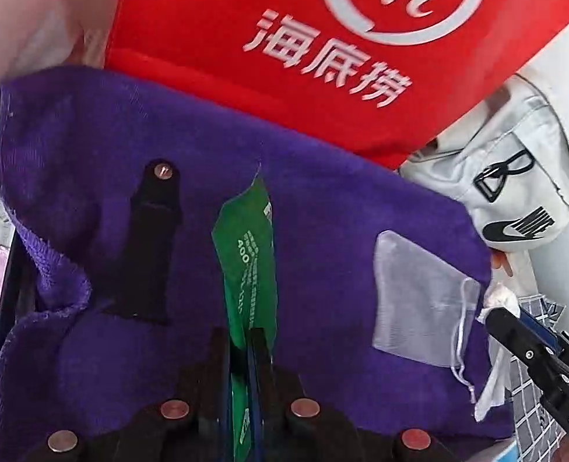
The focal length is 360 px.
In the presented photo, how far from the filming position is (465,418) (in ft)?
0.760

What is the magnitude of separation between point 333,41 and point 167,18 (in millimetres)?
82

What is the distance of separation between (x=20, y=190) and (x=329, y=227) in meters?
0.186

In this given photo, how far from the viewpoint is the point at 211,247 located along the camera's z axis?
187 millimetres

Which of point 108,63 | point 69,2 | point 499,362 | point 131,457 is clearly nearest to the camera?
point 131,457

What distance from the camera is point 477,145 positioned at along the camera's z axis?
276 mm

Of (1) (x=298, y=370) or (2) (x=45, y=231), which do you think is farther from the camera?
(1) (x=298, y=370)

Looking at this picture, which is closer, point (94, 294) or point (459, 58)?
point (94, 294)

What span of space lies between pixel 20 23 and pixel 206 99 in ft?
0.366

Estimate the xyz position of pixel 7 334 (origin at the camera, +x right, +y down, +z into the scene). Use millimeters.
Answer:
(-98, 37, 96)

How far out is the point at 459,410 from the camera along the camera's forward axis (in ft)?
0.775

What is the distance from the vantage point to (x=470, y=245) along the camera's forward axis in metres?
0.293

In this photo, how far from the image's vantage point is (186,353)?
0.157 meters

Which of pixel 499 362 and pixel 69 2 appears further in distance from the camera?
pixel 499 362

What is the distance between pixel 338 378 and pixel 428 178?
0.205 metres

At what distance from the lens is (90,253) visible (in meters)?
0.146

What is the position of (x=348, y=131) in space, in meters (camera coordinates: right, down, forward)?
(0.043, -0.065, 0.228)

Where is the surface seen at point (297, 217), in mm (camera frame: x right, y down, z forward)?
(8, -8, 229)

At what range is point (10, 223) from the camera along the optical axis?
13.8 cm

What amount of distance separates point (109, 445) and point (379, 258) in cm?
21.8

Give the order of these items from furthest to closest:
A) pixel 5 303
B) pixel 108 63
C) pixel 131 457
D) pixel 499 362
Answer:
1. pixel 499 362
2. pixel 108 63
3. pixel 5 303
4. pixel 131 457

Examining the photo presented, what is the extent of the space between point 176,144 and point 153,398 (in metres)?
0.135

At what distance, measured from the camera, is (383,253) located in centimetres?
25.4
